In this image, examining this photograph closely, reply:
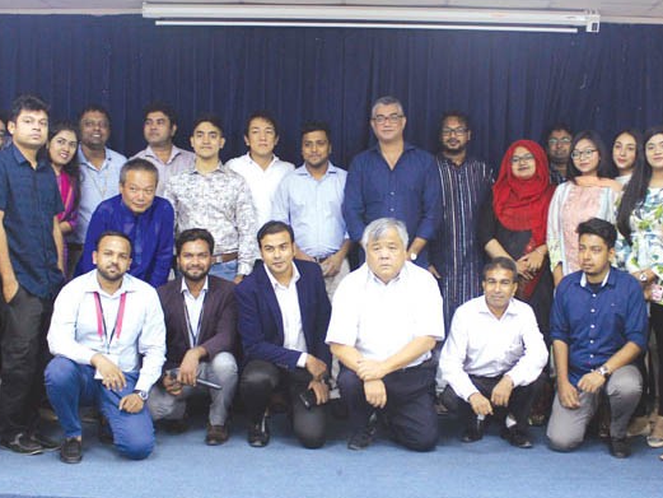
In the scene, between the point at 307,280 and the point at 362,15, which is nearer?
the point at 307,280

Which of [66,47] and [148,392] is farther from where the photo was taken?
[66,47]

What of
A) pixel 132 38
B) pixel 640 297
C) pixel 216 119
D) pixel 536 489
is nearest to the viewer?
pixel 536 489

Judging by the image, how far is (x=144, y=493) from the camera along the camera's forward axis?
284 cm

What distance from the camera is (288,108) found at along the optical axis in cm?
502

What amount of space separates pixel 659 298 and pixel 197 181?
2280mm

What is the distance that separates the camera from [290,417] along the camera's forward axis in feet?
12.0

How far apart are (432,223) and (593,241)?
2.93ft

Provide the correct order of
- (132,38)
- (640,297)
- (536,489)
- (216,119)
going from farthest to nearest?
(132,38), (216,119), (640,297), (536,489)

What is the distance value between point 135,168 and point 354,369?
4.46 ft

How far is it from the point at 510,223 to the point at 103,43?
2774 millimetres

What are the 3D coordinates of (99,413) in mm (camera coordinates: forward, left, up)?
(3511, 992, -705)

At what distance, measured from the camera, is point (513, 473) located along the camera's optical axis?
3101 mm

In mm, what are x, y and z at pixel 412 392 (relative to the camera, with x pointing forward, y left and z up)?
(3426, -349, -614)

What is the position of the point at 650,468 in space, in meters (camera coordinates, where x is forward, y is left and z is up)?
(3.17, -1.28, -0.88)

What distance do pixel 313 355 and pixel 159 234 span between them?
0.92 metres

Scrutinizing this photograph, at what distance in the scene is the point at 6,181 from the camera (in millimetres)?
3420

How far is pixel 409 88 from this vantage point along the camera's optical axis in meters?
4.97

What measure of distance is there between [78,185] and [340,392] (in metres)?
1.77

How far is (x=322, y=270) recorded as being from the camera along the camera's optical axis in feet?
13.2

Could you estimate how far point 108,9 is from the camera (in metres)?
5.07

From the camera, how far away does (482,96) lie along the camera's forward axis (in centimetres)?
493
